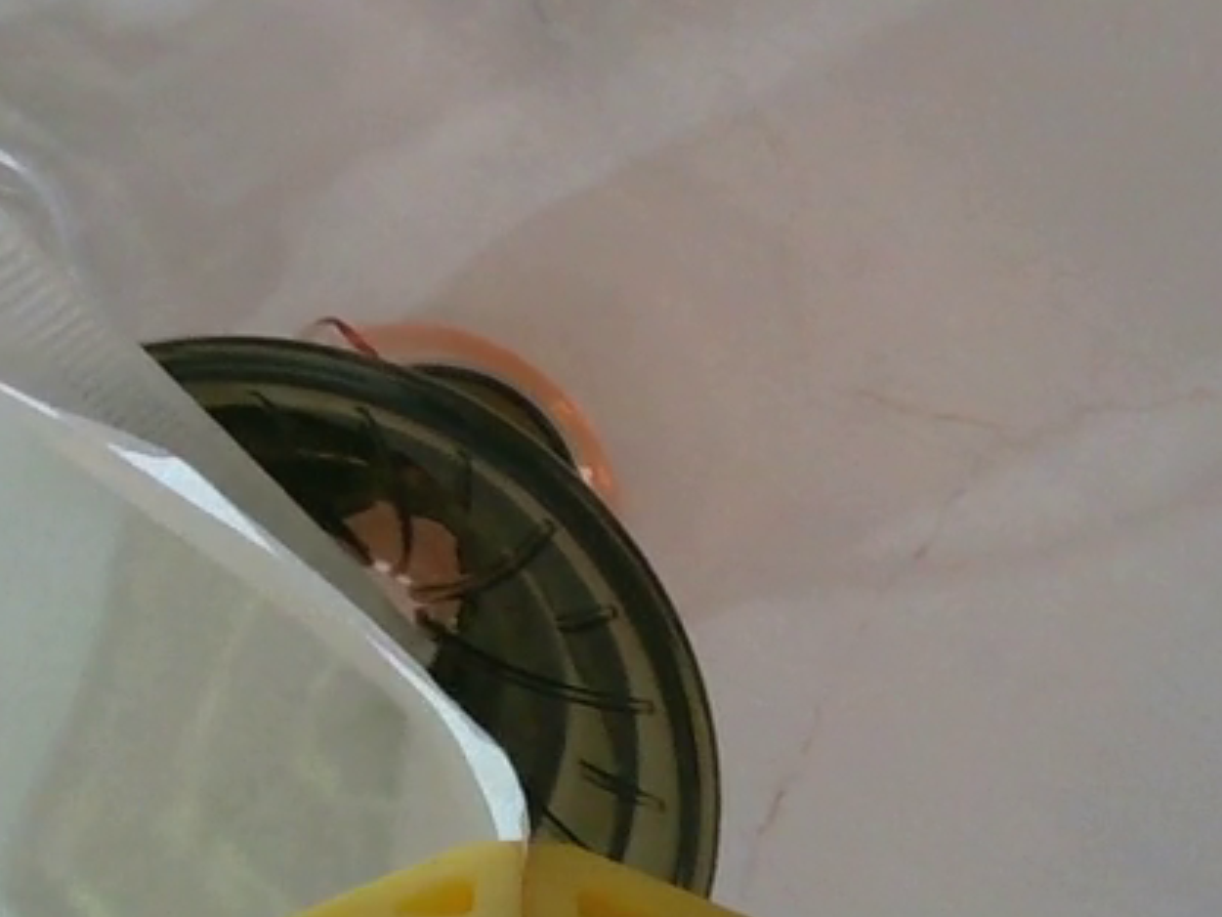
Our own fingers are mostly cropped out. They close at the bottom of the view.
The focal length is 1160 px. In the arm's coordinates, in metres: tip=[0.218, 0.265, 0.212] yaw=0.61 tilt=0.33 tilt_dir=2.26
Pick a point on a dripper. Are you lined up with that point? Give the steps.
Dripper: at (564, 637)
Where the gripper would land: (538, 698)
Offset right in the image ≈ 0.004 m
Offset up in the image ≈ 0.009 m
Image right, in the arm's axes = (cos(yaw), sin(yaw)) = (cos(0.61), sin(0.61)) = (0.820, 0.573)
Image up, in the arm's axes = (-sin(yaw), cos(yaw)) = (-0.573, 0.820)
Move = offset right × image right + offset up × image up = 0.004 × (0.820, 0.573) + 0.009 × (-0.573, 0.820) = (-0.002, 0.010) m
New position = tip + move = (0.218, 0.265) + (-0.002, 0.010) = (0.216, 0.275) m
Distance to move = √((-0.002)² + 0.010²) = 0.010 m
Lined up (within 0.02 m)? 0.010 < 0.02, so yes
